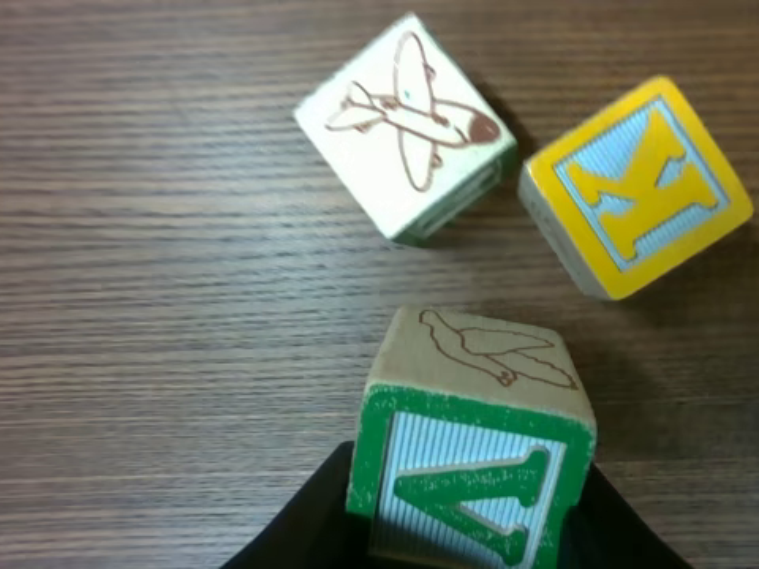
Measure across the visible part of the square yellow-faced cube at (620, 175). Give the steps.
Real size ~ 3.0 cm
Opposite edges: (585, 122), (679, 263)
Apparent size = sqrt((679 - 585)**2 + (263 - 122)**2) = 169 px
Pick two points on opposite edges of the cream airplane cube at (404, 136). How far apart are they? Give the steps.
Real size ~ 2.9 cm
Opposite edges: (345, 184), (470, 84)
Apparent size = sqrt((470 - 345)**2 + (184 - 84)**2) = 160 px
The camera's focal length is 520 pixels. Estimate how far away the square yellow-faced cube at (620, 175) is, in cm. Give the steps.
Depth = focal length * real size / apparent size = 520 * 3.0 / 169 = 9.2 cm
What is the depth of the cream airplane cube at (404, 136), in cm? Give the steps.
Depth = focal length * real size / apparent size = 520 * 2.9 / 160 = 9.4 cm
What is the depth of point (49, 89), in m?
0.132
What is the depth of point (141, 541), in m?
0.133
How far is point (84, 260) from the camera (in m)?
0.132
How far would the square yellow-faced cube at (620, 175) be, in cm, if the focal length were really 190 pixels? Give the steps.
Depth = focal length * real size / apparent size = 190 * 3.0 / 169 = 3.4 cm
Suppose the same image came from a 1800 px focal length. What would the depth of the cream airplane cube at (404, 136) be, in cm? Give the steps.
Depth = focal length * real size / apparent size = 1800 * 2.9 / 160 = 32.6 cm
